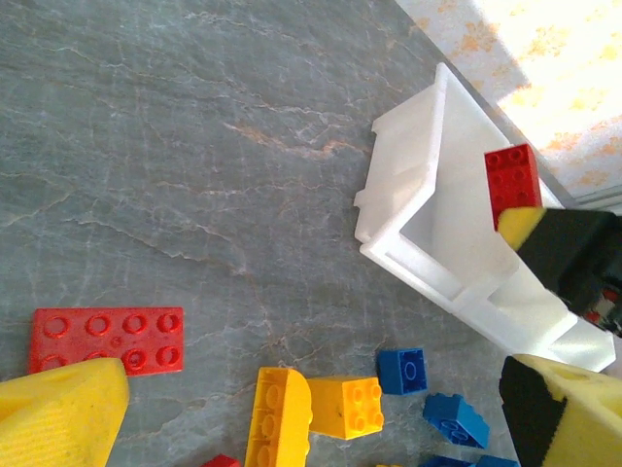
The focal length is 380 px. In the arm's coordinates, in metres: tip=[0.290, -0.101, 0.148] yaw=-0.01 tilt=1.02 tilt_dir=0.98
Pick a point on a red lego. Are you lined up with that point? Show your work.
Red lego: pixel (141, 336)
Spot straight below the gripper: (147, 373)
Offset right in the image: about -0.005 m
Offset up in the image: about 0.017 m
Image right, in the arm's axes = (cos(yaw), sin(yaw)) = (cos(-0.01), sin(-0.01)) = (1.000, -0.010)
Image up, in the arm's axes = (-sin(yaw), cos(yaw)) = (0.010, 1.000)
Move = offset right * image right + offset up * image up = -0.005 * (1.000, -0.010) + 0.017 * (0.010, 1.000) = (-0.005, 0.017) m
Goal = tip + move = (0.290, -0.101) + (-0.005, 0.017) = (0.285, -0.084) m
Distance to move = sqrt((-0.005)^2 + 0.017^2) = 0.018 m
Lined up (within 0.02 m)? 0.018 < 0.02, so yes
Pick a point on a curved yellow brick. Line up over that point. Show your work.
Curved yellow brick: pixel (282, 409)
Spot straight below the gripper: (147, 373)
Offset right in the image: about 0.070 m
Offset up in the image: about -0.018 m
Image right, in the arm's axes = (cos(yaw), sin(yaw)) = (cos(-0.01), sin(-0.01)) = (1.000, -0.010)
Image up, in the arm's axes = (-sin(yaw), cos(yaw)) = (0.010, 1.000)
Move = offset right * image right + offset up * image up = 0.070 * (1.000, -0.010) + (-0.018) * (0.010, 1.000) = (0.070, -0.019) m
Goal = tip + move = (0.290, -0.101) + (0.070, -0.019) = (0.360, -0.120) m
Distance to move = sqrt(0.070^2 + (-0.019)^2) = 0.073 m
Lined up before moving (within 0.02 m)? 0.073 >= 0.02, so no
